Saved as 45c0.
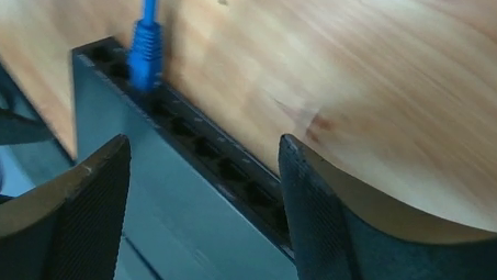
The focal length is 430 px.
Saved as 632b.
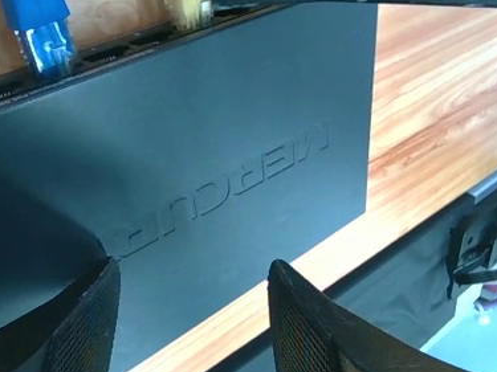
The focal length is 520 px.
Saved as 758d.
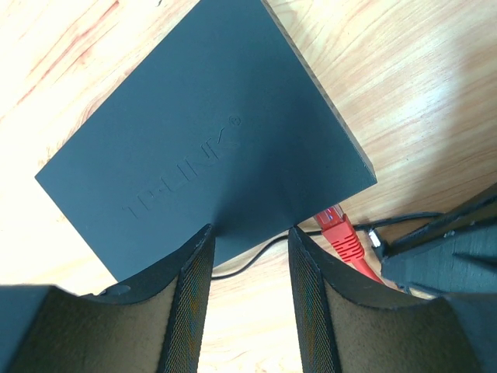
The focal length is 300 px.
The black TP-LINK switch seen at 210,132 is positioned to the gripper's left.
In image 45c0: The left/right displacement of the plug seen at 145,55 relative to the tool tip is 25 mm to the left.
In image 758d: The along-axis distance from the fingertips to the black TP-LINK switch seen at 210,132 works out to 24 mm.
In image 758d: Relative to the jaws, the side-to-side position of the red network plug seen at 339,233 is 42 mm to the right.
